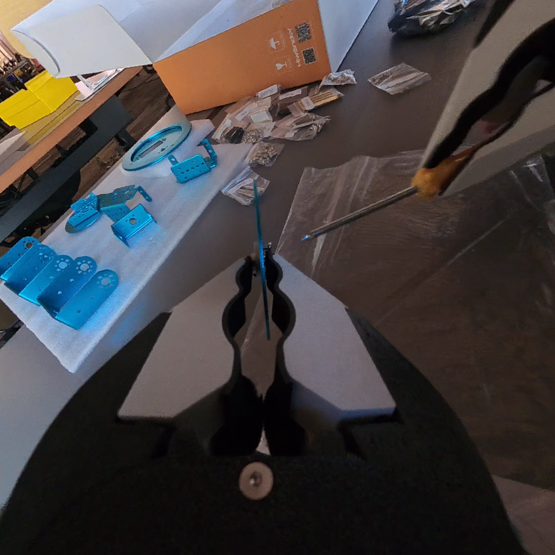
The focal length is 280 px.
Operator: Which one is deeper in the image, the open orange box near (x=246, y=53) or the white foam sheet near (x=152, y=239)?
Robot: open orange box
Operator: Which one is deeper in the image, the surface at (x=106, y=370) or the crumpled foil bag near (x=432, y=13)?
Robot: crumpled foil bag near (x=432, y=13)
Operator: Which one is deeper in the image, the surface at (x=469, y=276) or the surface at (x=542, y=376)?
Robot: surface at (x=469, y=276)
